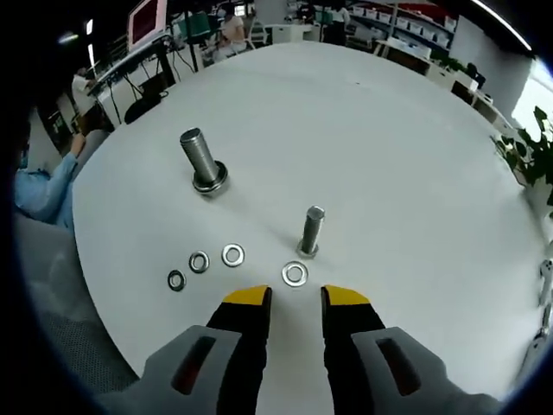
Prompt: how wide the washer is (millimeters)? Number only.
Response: 19

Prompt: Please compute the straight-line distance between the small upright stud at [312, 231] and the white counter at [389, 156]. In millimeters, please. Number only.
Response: 165

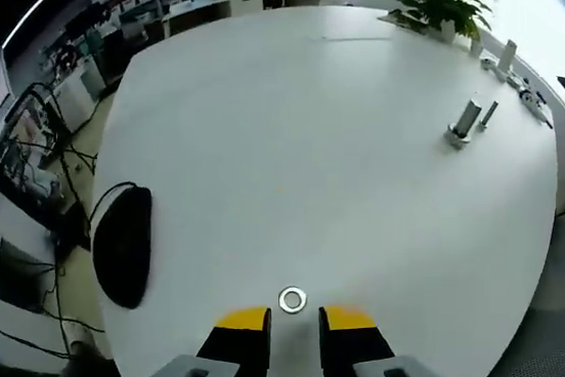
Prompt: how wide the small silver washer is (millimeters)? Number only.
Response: 19

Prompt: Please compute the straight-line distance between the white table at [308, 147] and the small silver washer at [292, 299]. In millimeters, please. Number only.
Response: 143

